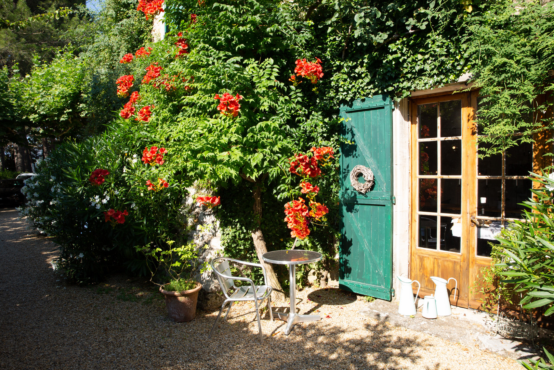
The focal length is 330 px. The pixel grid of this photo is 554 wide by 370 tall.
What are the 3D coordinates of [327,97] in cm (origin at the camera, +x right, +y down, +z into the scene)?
(64, -111, 412)

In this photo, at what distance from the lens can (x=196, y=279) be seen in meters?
3.93

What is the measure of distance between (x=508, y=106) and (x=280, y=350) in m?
2.96

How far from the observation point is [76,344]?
3051mm

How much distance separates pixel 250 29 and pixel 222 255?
2577 mm

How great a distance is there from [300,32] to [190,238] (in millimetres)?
2963

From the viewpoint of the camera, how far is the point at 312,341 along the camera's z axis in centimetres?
304

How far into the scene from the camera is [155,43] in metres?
4.37

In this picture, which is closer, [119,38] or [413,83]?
[413,83]

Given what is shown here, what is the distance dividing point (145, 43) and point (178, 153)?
5782 mm

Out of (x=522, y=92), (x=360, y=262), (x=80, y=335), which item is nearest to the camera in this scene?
(x=522, y=92)

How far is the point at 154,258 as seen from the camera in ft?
15.3

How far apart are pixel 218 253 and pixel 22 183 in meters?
14.1

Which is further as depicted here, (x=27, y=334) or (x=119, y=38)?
(x=119, y=38)

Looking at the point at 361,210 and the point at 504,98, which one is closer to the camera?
the point at 504,98

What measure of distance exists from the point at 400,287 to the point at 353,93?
235 cm

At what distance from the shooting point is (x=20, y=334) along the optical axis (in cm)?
326

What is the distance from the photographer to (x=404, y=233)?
3.76 meters

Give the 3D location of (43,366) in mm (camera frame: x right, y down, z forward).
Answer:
(-1909, 1483, 2670)

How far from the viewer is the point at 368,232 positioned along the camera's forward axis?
12.6 feet

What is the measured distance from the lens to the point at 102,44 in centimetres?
909

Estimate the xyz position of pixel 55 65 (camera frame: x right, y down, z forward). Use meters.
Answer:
(-5.76, -3.11, 8.49)

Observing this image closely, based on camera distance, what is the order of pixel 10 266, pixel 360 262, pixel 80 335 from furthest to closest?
pixel 10 266
pixel 360 262
pixel 80 335
